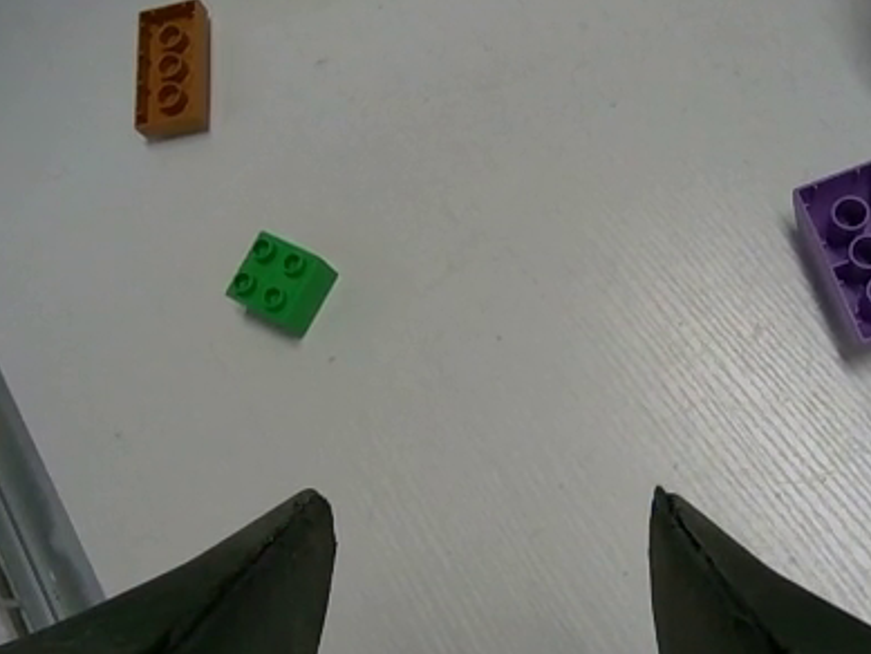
(1) The orange brick at column 175, row 72 stays put; if you carried the purple brick at column 856, row 236 there, would you move it right or left across the image?
Solution: left
(2) So in this frame, is the green brick at column 285, row 281 off to the left or the right of the gripper?
Solution: left
